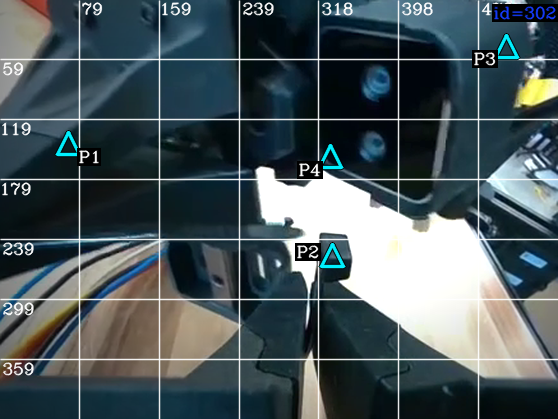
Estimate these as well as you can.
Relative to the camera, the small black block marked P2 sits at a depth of 9.7 cm.
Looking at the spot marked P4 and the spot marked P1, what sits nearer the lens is the spot marked P1.
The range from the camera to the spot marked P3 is 9.4 cm.
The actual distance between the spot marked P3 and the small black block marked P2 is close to 6.0 cm.
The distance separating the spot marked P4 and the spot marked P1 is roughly 7.4 cm.
